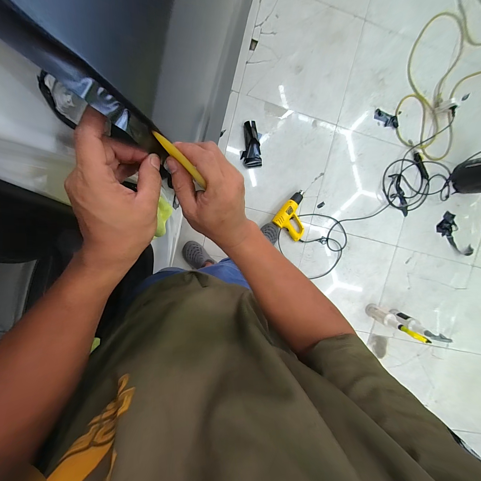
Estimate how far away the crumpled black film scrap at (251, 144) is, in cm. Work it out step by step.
Opposite edges: (247, 121), (252, 168)
Real size ≈ 27.2 cm
Apparent size = sqrt((252 - 247)^2 + (168 - 121)^2) = 47 px
Focal length ≈ 210 px
Distance = focal length * real size / apparent size = 210 * 27.2 / 47 = 121.5 cm
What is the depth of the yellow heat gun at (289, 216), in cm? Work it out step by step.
Opposite edges: (296, 192), (296, 241)
Real size ≈ 28.9 cm
Apparent size = 241 - 192 = 49 px
Distance = focal length * real size / apparent size = 210 * 28.9 / 49 = 123.9 cm
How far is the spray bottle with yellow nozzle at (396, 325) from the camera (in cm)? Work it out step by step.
Opposite edges: (365, 307), (431, 343)
Real size ≈ 44.3 cm
Apparent size = sqrt((431 - 365)^2 + (343 - 307)^2) = 75 px
Distance = focal length * real size / apparent size = 210 * 44.3 / 75 = 124.0 cm
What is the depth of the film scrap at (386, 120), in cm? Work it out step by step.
Opposite edges: (373, 114), (398, 125)
Real size ≈ 16.7 cm
Apparent size = sqrt((398 - 373)^2 + (125 - 114)^2) = 27 px
Distance = focal length * real size / apparent size = 210 * 16.7 / 27 = 129.9 cm
